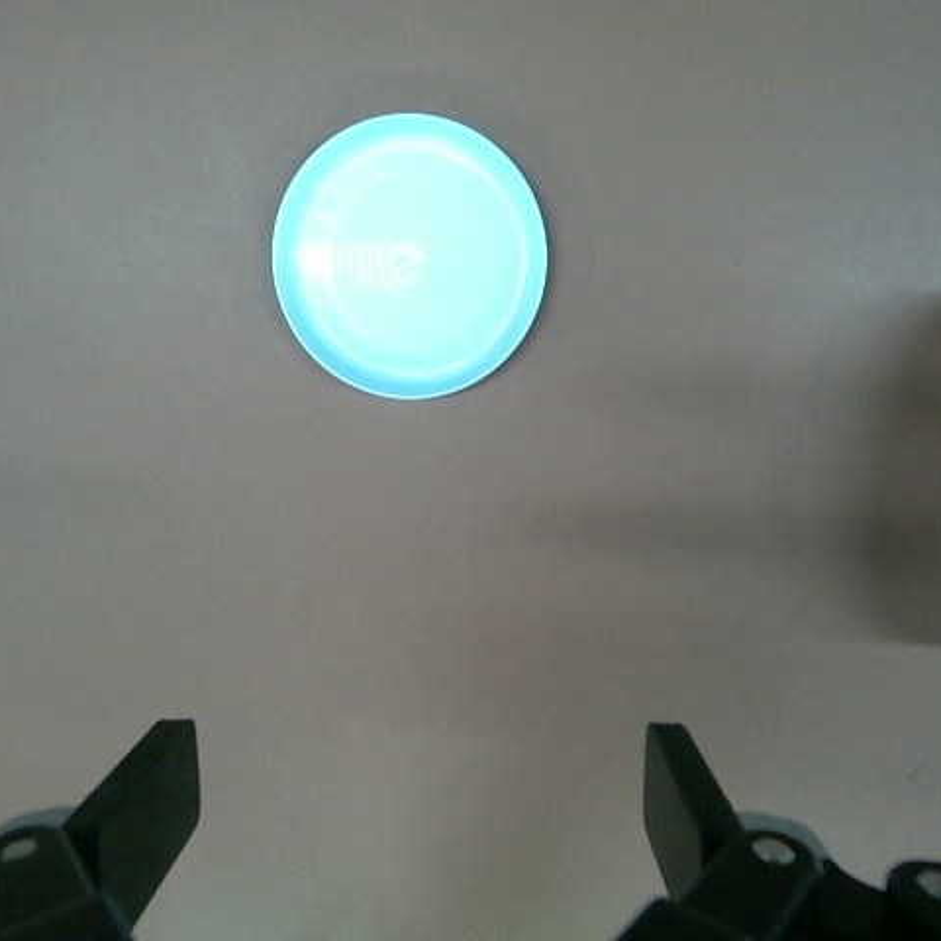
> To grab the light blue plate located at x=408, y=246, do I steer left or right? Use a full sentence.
The light blue plate located at x=408, y=246 lies to the gripper's left.
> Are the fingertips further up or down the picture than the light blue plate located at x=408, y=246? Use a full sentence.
In the picture, the fingertips appear further down.
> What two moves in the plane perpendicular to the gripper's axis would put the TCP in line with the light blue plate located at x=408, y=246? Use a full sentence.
To line the gripper up with the light blue plate located at x=408, y=246 in its own frame, it should move 32 millimetres to the left and 190 millimetres up.
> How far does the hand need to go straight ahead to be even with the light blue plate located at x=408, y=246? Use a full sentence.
The remaining forward travel before the fingers are even with the light blue plate located at x=408, y=246 is 373 millimetres.
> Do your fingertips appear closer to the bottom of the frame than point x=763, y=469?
Yes.
